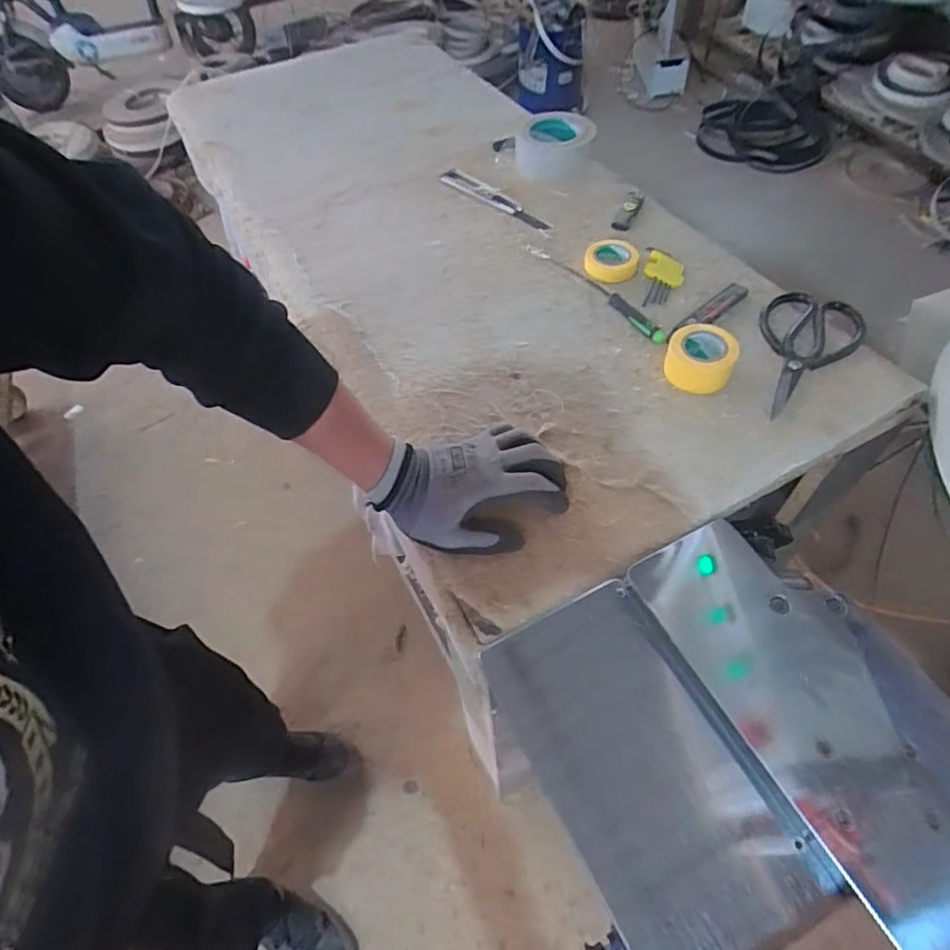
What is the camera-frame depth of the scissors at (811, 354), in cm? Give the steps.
Opposite edges: (777, 296), (777, 417)
Real size across the line of sight: about 12.4 cm
Apparent size = 417 - 296 = 121 px
Focal length: about 590 px
Distance = focal length * real size / apparent size = 590 * 12.4 / 121 = 60.5 cm
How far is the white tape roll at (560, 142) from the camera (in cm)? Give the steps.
Opposite edges: (514, 135), (596, 135)
Real size across the line of sight: about 11.8 cm
Apparent size = 596 - 514 = 82 px
Distance = focal length * real size / apparent size = 590 * 11.8 / 82 = 84.9 cm
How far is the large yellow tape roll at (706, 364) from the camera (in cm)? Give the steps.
Opposite edges: (663, 359), (738, 359)
Real size across the line of sight: about 7.6 cm
Apparent size = 738 - 663 = 75 px
Distance = focal length * real size / apparent size = 590 * 7.6 / 75 = 59.8 cm
